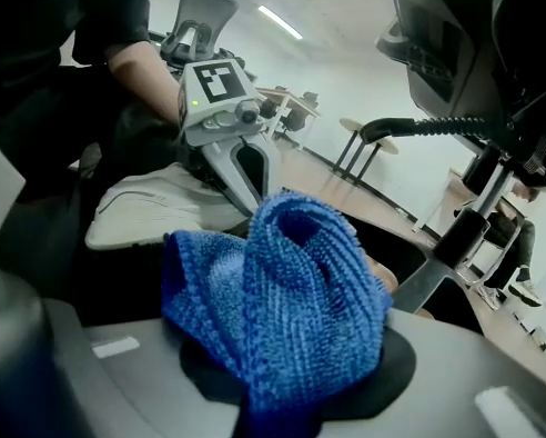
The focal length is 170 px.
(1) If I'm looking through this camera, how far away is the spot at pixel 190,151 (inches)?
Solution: Measured from the camera, the spot at pixel 190,151 is 7.8 inches away.
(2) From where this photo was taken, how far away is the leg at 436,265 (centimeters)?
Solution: Looking through the camera, the leg at 436,265 is about 15.8 centimeters away.
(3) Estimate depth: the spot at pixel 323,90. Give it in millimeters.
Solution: Seen from the camera, the spot at pixel 323,90 lies at a depth of 2812 millimeters.
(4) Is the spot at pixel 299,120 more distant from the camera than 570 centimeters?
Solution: No
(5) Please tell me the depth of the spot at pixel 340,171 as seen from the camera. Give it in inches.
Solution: The range from the camera to the spot at pixel 340,171 is 99.5 inches.
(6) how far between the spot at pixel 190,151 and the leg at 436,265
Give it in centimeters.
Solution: Going straight from the spot at pixel 190,151 to the leg at 436,265 covers 35.9 centimeters.
